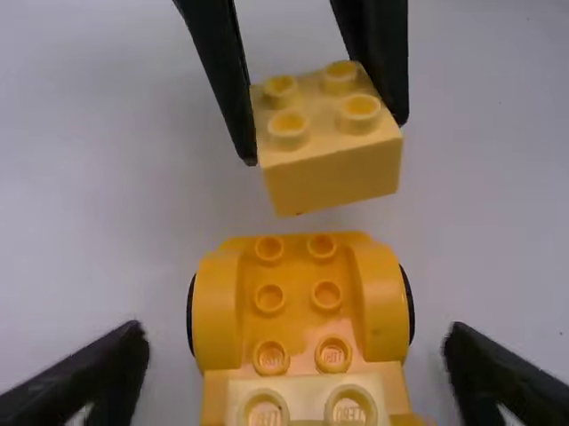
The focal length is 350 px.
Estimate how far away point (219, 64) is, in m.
0.08
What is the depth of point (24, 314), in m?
0.12
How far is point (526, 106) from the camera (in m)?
0.19
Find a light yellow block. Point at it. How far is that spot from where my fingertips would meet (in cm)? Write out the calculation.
Where the fingertips would meet: at (293, 342), depth ≈ 9.5 cm
Light yellow block: at (331, 139), depth ≈ 7.9 cm
Ahead = object depth − fingertip depth = 7.9 − 9.5 = -1.6 cm
Right of the fingertips ≈ 0.8 cm
Down from the fingertips ≈ -5.2 cm
Straight-line distance = √(ahead² + right² + down²) = √((-1.6)² + 0.8² + (-5.2)²) = 5.5 cm
